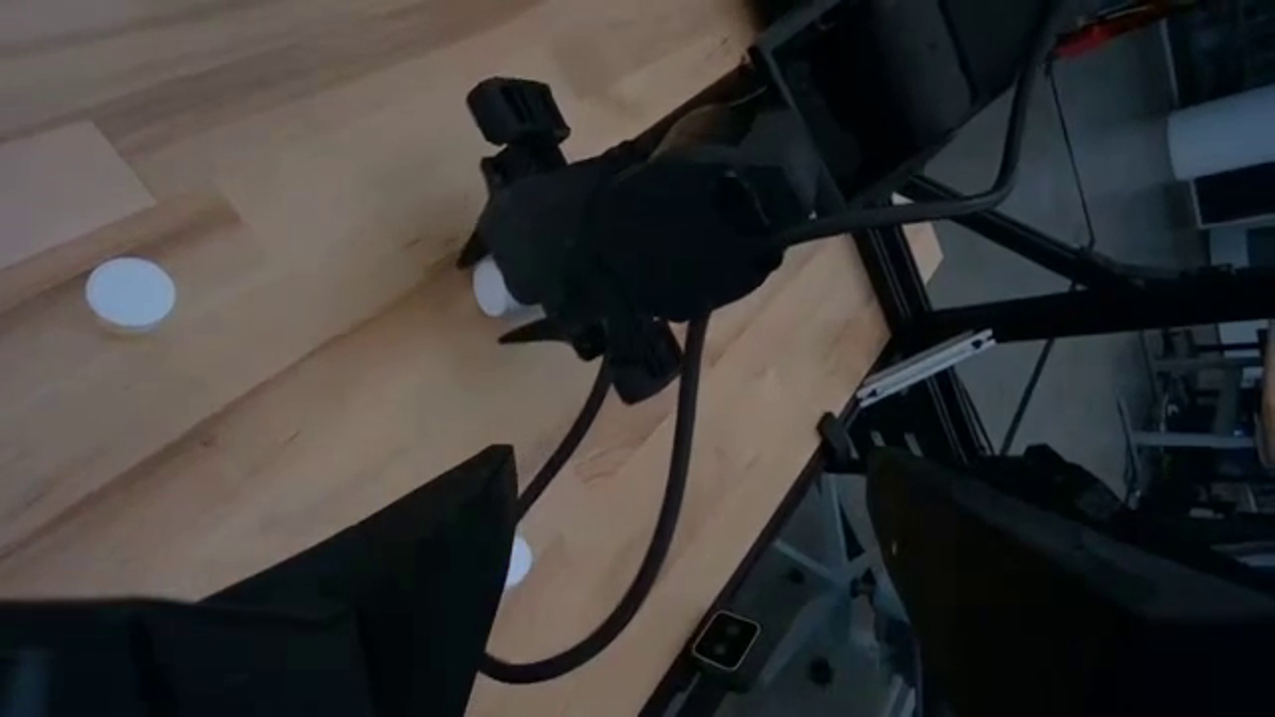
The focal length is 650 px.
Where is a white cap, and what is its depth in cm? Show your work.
Pixel: (130, 291)
Edges: (130, 257), (130, 331)
Apparent size = 331 - 257 = 74 px
Physical size ≈ 2.8 cm
Distance = focal length * physical size / apparent size = 650 * 2.8 / 74 = 24.6 cm
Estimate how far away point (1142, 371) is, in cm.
495.7
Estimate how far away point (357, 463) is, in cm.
34.7
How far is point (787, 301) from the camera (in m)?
0.621
